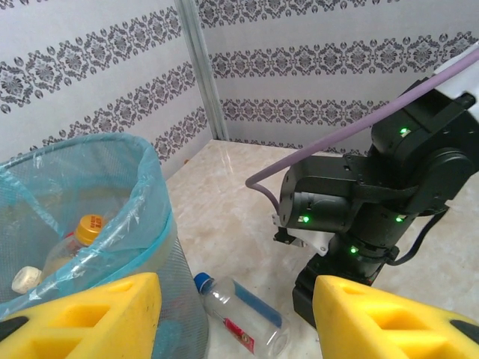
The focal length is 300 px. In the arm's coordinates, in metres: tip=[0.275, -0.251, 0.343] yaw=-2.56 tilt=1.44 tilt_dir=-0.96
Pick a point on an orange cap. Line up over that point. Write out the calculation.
Orange cap: at (90, 224)
Going straight down, the gripper lands: below the image
Gap right in the image ≈ -0.171 m
Gap up in the image ≈ 0.164 m
Image right, in the arm's axes = (cos(yaw), sin(yaw)) = (cos(-2.56), sin(-2.56)) = (-0.836, -0.549)
Image up, in the arm's axes = (-sin(yaw), cos(yaw)) = (0.549, -0.836)
Move = gap right × image right + gap up × image up = -0.171 × (-0.836, -0.549) + 0.164 × (0.549, -0.836) = (0.233, -0.043) m
Target = tip + move = (0.275, -0.251) + (0.233, -0.043) = (0.508, -0.294) m
Length of the move = √(0.233² + (-0.043)²) = 0.237 m
Lined up before the move (within 0.02 m)? 0.237 ≥ 0.02, so no
